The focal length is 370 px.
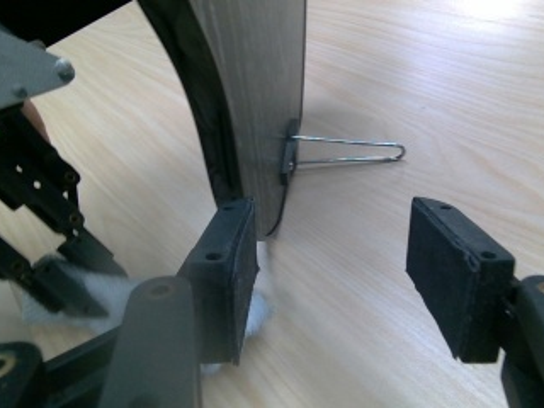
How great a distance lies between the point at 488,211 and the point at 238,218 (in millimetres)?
162

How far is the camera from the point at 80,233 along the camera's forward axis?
20.0cm

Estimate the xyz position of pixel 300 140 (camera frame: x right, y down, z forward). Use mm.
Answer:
(21, -46, 265)

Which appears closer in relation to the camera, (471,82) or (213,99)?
(213,99)

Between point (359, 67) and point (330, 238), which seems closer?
point (330, 238)

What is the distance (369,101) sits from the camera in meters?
0.275

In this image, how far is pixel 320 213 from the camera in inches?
8.75

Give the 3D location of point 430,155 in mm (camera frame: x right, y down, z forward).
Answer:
(101, -31, 227)

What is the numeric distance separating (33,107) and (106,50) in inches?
12.18

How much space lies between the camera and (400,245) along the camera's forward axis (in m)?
0.194

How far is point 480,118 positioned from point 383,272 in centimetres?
13.2

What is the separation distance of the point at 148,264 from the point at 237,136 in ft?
0.467

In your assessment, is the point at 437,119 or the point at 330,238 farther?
the point at 437,119

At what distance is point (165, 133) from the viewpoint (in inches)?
12.58

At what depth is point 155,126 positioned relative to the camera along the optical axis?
1.082 ft

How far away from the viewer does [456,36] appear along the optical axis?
0.296 m

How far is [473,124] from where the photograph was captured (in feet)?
0.761
